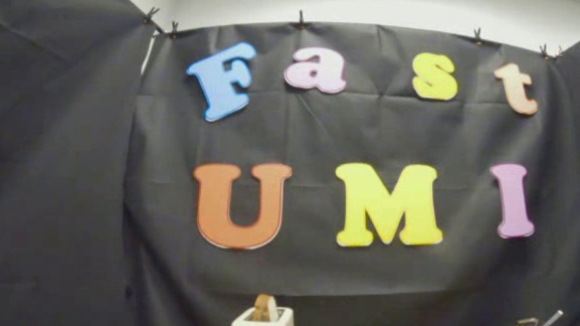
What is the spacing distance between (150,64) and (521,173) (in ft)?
4.931

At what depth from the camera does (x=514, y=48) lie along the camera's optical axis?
1.162 metres

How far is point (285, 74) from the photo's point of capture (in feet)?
3.852

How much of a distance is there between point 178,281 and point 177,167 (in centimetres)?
43.2

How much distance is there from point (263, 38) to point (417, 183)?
88.9 centimetres

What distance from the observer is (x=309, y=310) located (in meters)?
0.889

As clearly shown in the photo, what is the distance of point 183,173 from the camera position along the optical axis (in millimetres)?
1070

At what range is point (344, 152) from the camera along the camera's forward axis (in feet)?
3.466

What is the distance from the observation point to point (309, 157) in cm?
105.9

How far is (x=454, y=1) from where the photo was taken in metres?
1.525

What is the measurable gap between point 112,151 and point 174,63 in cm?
50.3

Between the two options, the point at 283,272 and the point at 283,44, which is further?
the point at 283,44

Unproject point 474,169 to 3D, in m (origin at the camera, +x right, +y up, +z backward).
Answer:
(0.633, -0.006, -0.991)

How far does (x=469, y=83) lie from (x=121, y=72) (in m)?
1.312

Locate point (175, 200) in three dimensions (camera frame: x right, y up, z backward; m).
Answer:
(-0.383, -0.132, -1.025)

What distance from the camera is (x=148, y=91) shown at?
1.132 m

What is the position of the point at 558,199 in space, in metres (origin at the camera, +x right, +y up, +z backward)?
(1.011, -0.113, -0.910)

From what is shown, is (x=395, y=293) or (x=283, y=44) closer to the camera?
(x=395, y=293)

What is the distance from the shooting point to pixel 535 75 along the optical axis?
1.096 meters

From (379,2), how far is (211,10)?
98.3cm

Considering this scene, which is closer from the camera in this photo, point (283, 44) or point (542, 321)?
point (542, 321)
